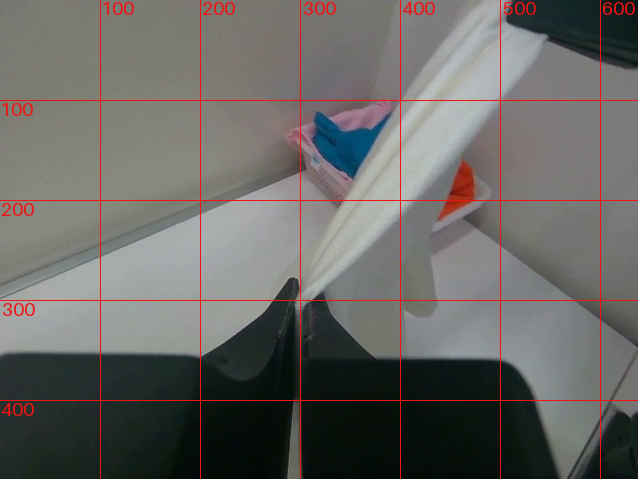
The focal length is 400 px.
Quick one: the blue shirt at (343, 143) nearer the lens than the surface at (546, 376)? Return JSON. {"result": false}
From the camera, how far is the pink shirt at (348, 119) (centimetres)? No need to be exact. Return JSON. {"result_cm": 88}
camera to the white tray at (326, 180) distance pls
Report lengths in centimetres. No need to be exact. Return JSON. {"result_cm": 79}
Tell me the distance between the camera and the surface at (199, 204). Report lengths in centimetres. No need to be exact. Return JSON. {"result_cm": 77}
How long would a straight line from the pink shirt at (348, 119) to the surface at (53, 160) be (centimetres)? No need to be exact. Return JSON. {"result_cm": 57}
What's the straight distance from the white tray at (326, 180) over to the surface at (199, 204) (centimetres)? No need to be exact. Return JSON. {"result_cm": 25}
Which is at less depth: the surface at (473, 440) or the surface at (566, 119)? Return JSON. {"result": "surface at (473, 440)"}
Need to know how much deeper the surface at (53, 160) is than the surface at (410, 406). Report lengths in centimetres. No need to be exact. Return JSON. {"result_cm": 50}
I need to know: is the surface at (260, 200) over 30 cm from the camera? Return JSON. {"result": true}
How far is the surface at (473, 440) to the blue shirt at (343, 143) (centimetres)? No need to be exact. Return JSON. {"result_cm": 83}
